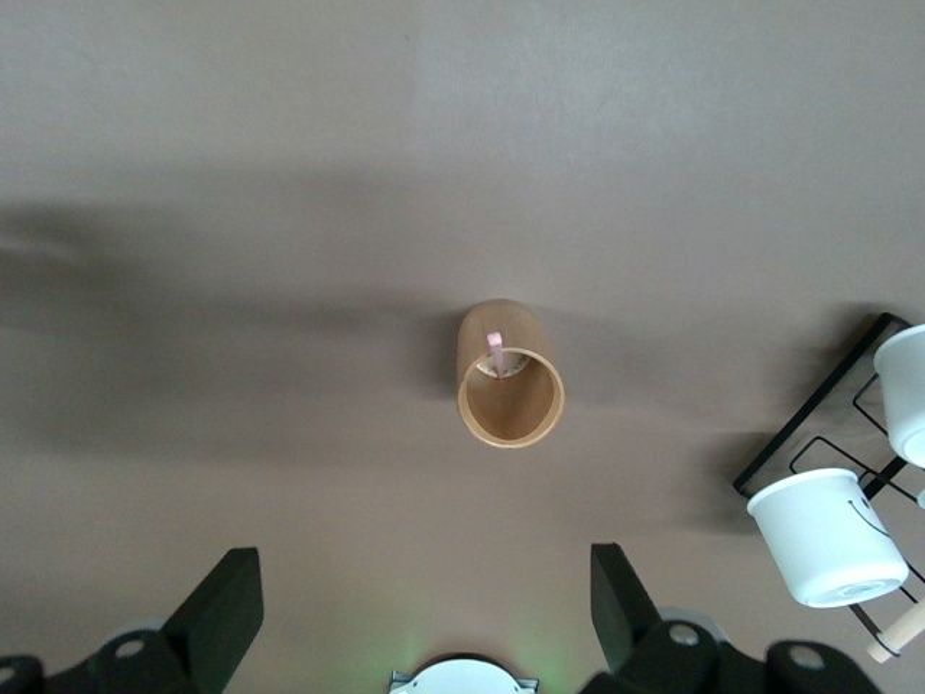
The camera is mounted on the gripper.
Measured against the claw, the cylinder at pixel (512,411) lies right.
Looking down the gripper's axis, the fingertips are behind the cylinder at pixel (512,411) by 29.9 cm.
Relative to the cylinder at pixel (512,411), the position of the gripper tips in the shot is lower.
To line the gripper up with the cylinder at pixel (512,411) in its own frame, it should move 5.2 cm to the right and 2.6 cm down.
